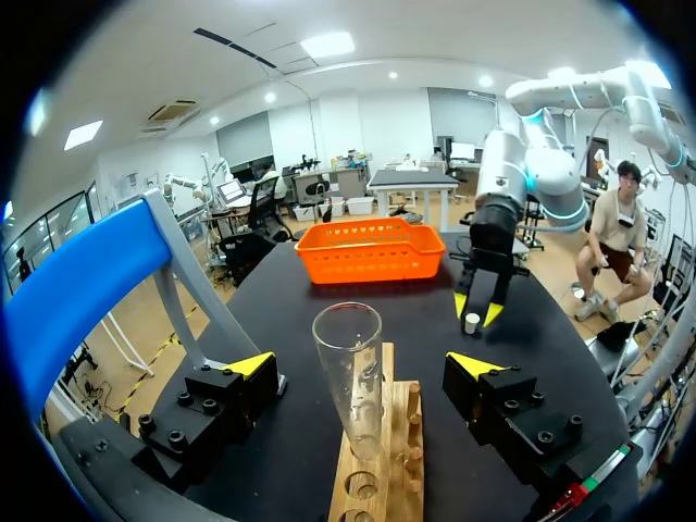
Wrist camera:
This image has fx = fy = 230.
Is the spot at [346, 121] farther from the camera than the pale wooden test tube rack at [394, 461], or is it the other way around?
The spot at [346, 121]
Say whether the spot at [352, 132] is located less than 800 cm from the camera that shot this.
Yes
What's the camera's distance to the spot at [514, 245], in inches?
77.6 in
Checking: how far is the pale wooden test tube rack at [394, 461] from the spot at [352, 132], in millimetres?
5117 mm
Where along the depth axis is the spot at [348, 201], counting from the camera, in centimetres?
359.1 cm
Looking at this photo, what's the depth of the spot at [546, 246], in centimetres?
212.5 cm
